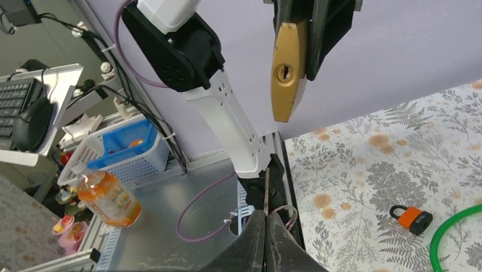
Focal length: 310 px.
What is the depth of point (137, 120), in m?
1.021
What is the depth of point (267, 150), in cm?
59.2
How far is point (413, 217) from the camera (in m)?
0.554
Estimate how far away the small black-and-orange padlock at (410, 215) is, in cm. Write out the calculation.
Physical size: about 7.0 cm
Opposite edges: (396, 205), (426, 227)
Apparent size = sqrt((426 - 396)^2 + (227 - 205)^2) = 37 px
Depth = focal length * physical size / apparent size = 310 * 7.0 / 37 = 58.6 cm
